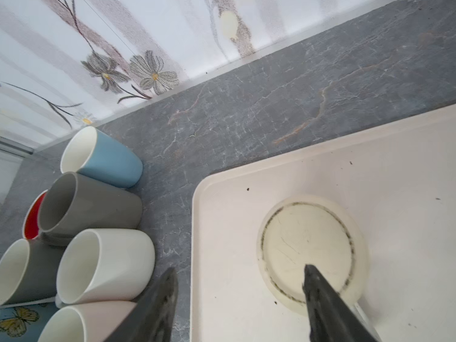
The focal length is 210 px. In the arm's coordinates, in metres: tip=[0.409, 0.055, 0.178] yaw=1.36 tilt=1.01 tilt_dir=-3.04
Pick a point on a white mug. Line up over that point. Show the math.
White mug: at (108, 264)
Where the gripper would land: (280, 276)
Gap right in the image ≈ -0.219 m
Gap up in the image ≈ 0.011 m
Image right, in the arm's axes = (cos(yaw), sin(yaw)) = (cos(1.36), sin(1.36)) = (0.209, 0.978)
Image up, in the arm's axes = (-sin(yaw), cos(yaw)) = (-0.978, 0.209)
Move = gap right × image right + gap up × image up = -0.219 × (0.209, 0.978) + 0.011 × (-0.978, 0.209) = (-0.057, -0.212) m
Goal = tip + move = (0.409, 0.055) + (-0.057, -0.212) = (0.352, -0.157) m
Distance to move = √((-0.057)² + (-0.212)²) = 0.220 m
Already lined up (within 0.02 m)? 0.220 ≥ 0.02, so no
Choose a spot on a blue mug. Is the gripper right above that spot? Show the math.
Blue mug: at (108, 160)
Where the gripper would land: (280, 276)
Gap right in the image ≈ -0.275 m
Gap up in the image ≈ 0.157 m
Image right, in the arm's axes = (cos(yaw), sin(yaw)) = (cos(1.36), sin(1.36)) = (0.209, 0.978)
Image up, in the arm's axes = (-sin(yaw), cos(yaw)) = (-0.978, 0.209)
Move = gap right × image right + gap up × image up = -0.275 × (0.209, 0.978) + 0.157 × (-0.978, 0.209) = (-0.211, -0.236) m
Goal = tip + move = (0.409, 0.055) + (-0.211, -0.236) = (0.198, -0.181) m
Distance to move = √((-0.211)² + (-0.236)²) = 0.317 m
Lined up (within 0.02 m)? 0.317 ≥ 0.02, so no
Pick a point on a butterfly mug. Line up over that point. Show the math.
Butterfly mug: at (4, 328)
Where the gripper would land: (280, 276)
Gap right in the image ≈ -0.337 m
Gap up in the image ≈ -0.052 m
Image right, in the arm's axes = (cos(yaw), sin(yaw)) = (cos(1.36), sin(1.36)) = (0.209, 0.978)
Image up, in the arm's axes = (-sin(yaw), cos(yaw)) = (-0.978, 0.209)
Move = gap right × image right + gap up × image up = -0.337 × (0.209, 0.978) + (-0.052) × (-0.978, 0.209) = (-0.020, -0.340) m
Goal = tip + move = (0.409, 0.055) + (-0.020, -0.340) = (0.389, -0.285) m
Distance to move = √((-0.020)² + (-0.340)²) = 0.341 m
Already lined up (within 0.02 m)? 0.341 ≥ 0.02, so no
